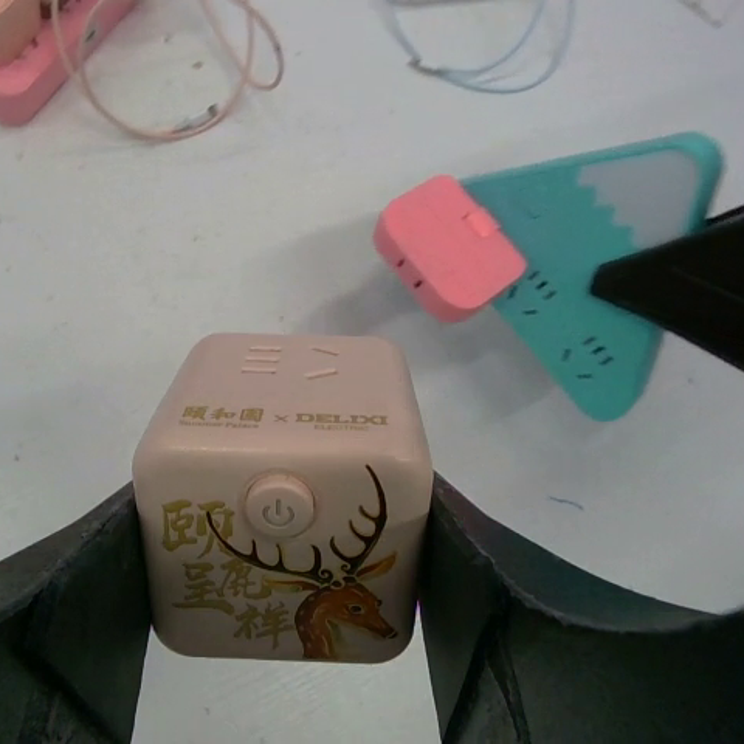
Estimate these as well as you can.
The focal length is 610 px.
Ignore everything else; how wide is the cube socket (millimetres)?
54
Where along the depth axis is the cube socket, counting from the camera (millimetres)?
107
